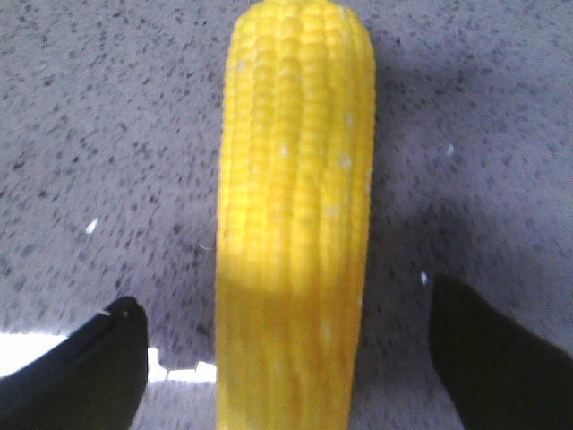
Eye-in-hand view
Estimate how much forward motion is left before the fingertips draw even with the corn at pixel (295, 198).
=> Roughly 0.9 inches.
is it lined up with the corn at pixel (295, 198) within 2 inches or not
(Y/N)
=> Y
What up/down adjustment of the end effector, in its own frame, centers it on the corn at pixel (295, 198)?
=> 1.1 inches up.
